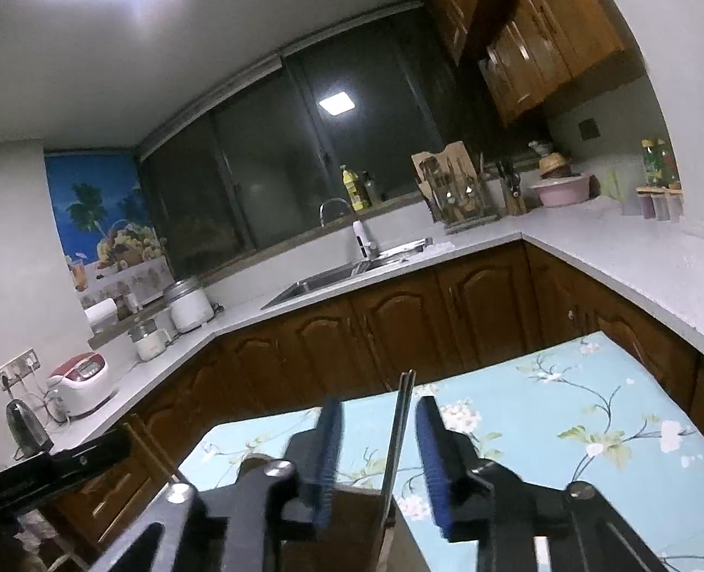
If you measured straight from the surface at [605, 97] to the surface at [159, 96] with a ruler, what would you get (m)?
2.37 meters.
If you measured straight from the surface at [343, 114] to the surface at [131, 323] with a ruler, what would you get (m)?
1.70 meters.
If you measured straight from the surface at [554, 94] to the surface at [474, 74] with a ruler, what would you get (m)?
0.81 meters.
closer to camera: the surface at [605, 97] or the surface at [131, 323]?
The surface at [605, 97].
